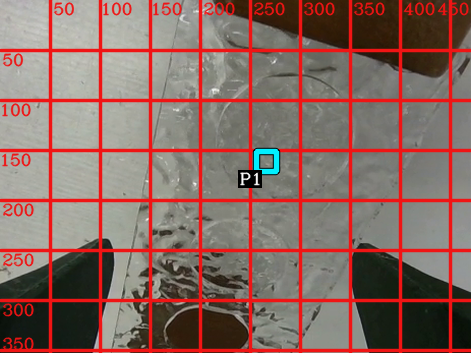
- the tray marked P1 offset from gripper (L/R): 1.1 centimetres right
